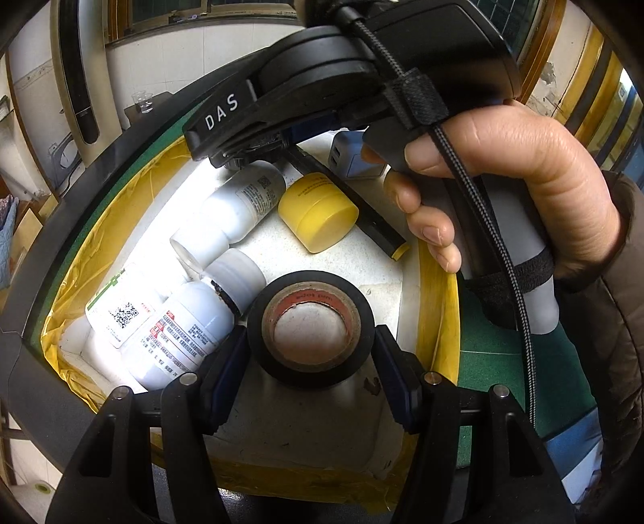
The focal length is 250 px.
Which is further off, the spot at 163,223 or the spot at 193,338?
The more distant is the spot at 163,223.

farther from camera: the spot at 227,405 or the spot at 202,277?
Probably the spot at 202,277.

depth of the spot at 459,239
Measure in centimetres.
I'd say 8.9 cm.

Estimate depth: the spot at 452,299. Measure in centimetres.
About 10.2 cm from the camera.

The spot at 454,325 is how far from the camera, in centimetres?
Roughly 9.4 cm.

